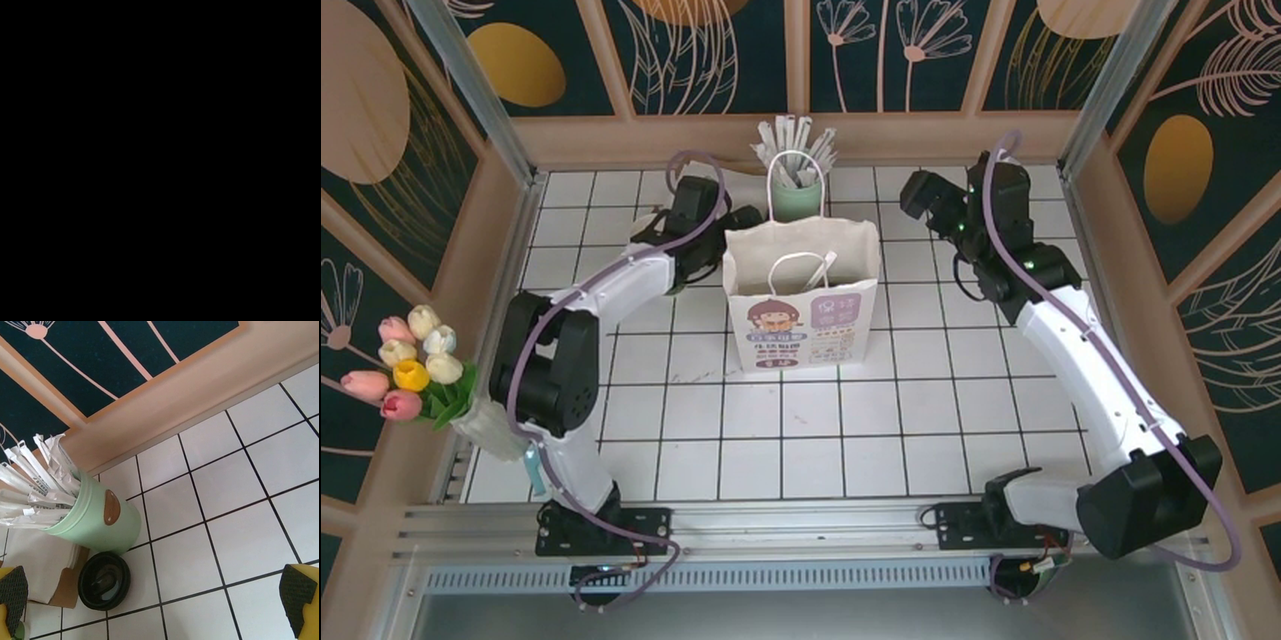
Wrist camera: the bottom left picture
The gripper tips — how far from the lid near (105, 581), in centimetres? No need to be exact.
37 centimetres.

